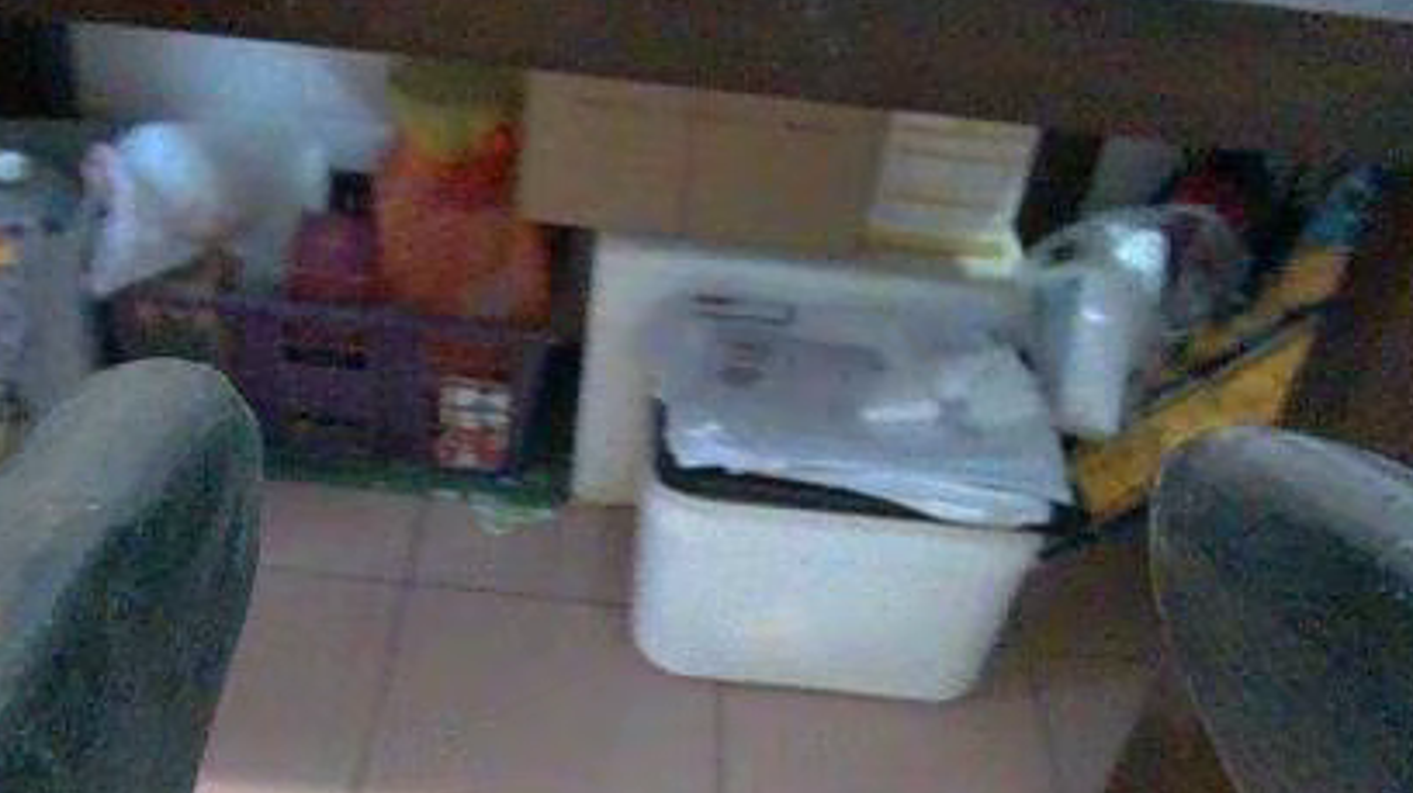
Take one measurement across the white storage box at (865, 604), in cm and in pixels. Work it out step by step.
Actual size ≈ 29.3 cm
Edge pixels: (637, 564), (1002, 628)
Size in the image = √((1002 - 637)² + (628 - 564)²) = 371 px
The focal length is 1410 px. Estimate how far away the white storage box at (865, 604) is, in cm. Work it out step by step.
Depth = focal length · actual size / size in the image = 1410 · 29.3 / 371 = 111.4 cm
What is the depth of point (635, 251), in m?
1.188
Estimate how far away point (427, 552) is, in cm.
127.4
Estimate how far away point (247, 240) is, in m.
1.301
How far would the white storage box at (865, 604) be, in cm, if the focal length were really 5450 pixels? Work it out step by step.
Depth = focal length · actual size / size in the image = 5450 · 29.3 / 371 = 430.4 cm
